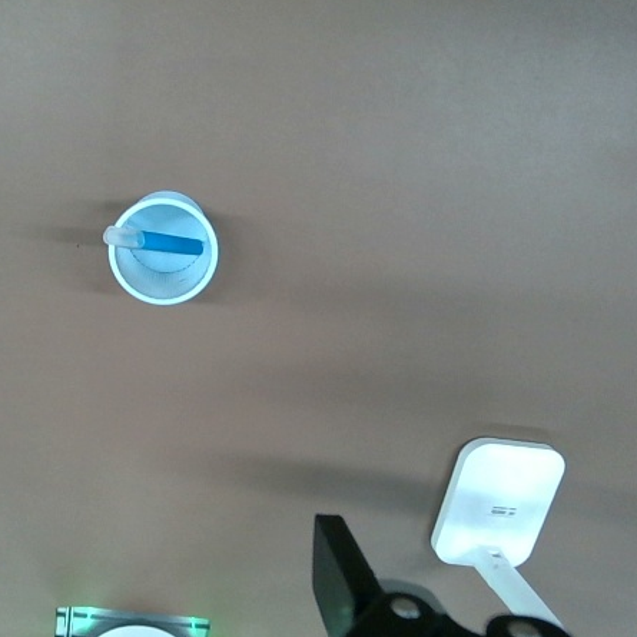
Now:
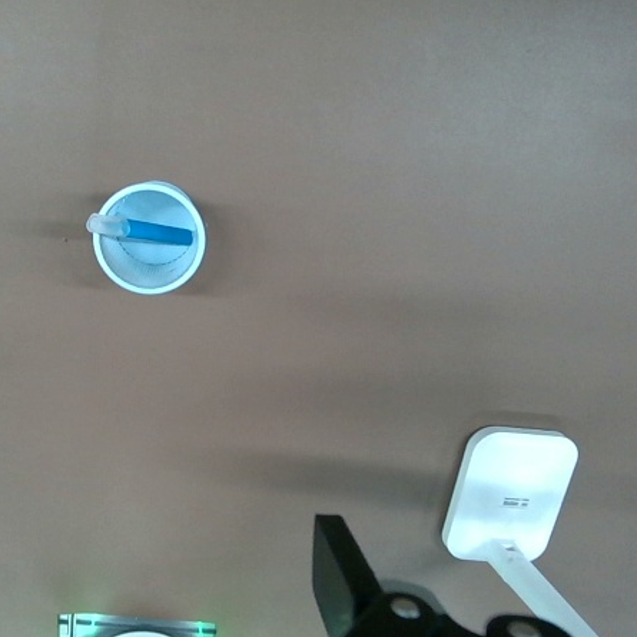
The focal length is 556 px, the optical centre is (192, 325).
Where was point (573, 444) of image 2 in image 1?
[561, 457]
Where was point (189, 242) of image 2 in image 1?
[200, 252]
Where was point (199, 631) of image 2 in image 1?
[192, 626]
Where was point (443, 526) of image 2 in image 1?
[432, 531]
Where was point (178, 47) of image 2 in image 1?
[196, 61]
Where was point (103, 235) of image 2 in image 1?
[118, 246]
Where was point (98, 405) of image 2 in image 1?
[103, 407]
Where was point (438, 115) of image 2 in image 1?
[447, 137]
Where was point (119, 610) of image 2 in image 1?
[115, 604]
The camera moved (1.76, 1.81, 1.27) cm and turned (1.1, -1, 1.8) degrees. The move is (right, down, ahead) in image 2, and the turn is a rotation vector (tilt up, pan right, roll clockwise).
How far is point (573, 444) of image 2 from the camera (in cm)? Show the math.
Same point in image 1: (561, 457)
Lens distortion: small
Without the rotation = (561, 457) rotated by (-1.1, 1, -1.8) degrees = (581, 458)
Parallax in y = 458 - 444 = 14 px
Pixels from centre = 458 - 325 = 133 px
Depth = (focal length * move down - pixels from centre * move ahead) / parallax = (556 * 1.81 - 133 * 1.27) / 14 = (1006.36 - 168.91) / 14 = 837.45 / 14 = 59.8 cm
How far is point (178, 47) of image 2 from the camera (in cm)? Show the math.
Same point in image 1: (196, 61)
Lens distortion: small
Without the rotation = (196, 61) rotated by (-1.1, 1, -1.8) degrees = (198, 74)
Parallax in y = 74 - 47 = 27 px
Pixels from centre = 74 - 325 = -251 px
Depth = (focal length * move down - pixels from centre * move ahead) / parallax = (556 * 1.81 - (-251) * 1.27) / 27 = (1006.36 - (-318.77)) / 27 = 1325.13 / 27 = 49.1 cm
